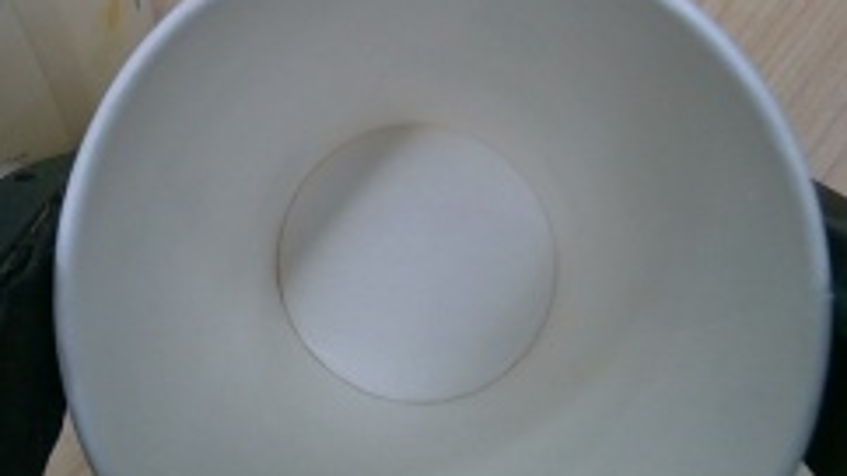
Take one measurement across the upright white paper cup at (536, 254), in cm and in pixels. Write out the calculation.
True size ≈ 7.6 cm
Endpoints: (56, 260), (823, 252)
Size in pixels = √((823 − 56)² + (260 − 252)²) = 767 px
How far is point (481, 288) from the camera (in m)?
0.138
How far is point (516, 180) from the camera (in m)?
0.137
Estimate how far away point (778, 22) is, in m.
0.151
